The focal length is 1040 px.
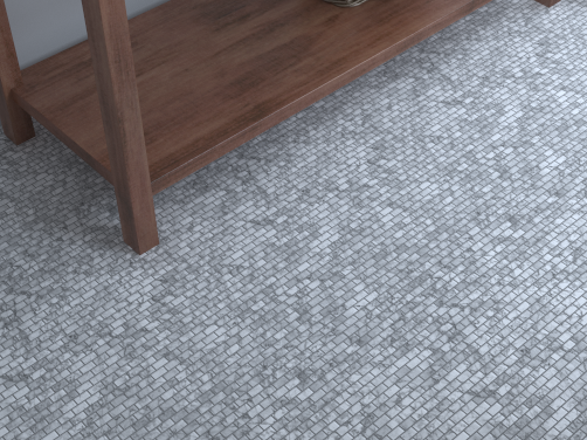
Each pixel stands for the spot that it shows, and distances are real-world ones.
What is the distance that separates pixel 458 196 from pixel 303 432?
728 mm

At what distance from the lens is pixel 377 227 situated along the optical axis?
90.1 inches

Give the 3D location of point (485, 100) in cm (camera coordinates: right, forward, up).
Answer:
(48, 261, 30)

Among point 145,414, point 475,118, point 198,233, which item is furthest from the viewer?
point 475,118

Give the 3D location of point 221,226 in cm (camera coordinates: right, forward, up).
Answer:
(-16, 230, -1)

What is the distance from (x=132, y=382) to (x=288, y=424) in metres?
0.31

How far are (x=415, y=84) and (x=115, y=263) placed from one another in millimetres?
935

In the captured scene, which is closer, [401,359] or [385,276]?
[401,359]

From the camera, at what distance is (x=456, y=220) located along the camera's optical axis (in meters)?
2.30

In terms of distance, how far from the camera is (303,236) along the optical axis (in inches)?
89.4

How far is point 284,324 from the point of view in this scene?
2093 mm

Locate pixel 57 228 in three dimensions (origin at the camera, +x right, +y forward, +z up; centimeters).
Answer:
(-52, 230, -2)

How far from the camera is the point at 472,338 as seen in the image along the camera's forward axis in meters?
2.06

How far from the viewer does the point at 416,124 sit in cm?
255

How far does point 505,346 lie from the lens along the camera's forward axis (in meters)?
2.05

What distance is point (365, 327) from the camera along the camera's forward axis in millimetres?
2086

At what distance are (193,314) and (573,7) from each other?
4.90 ft

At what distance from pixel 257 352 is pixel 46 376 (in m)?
0.41

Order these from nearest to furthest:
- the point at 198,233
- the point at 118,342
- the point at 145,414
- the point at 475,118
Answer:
the point at 145,414 < the point at 118,342 < the point at 198,233 < the point at 475,118

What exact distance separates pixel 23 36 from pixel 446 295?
118cm

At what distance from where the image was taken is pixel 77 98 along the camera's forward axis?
2371 mm

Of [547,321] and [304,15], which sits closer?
[547,321]

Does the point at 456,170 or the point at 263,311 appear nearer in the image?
the point at 263,311
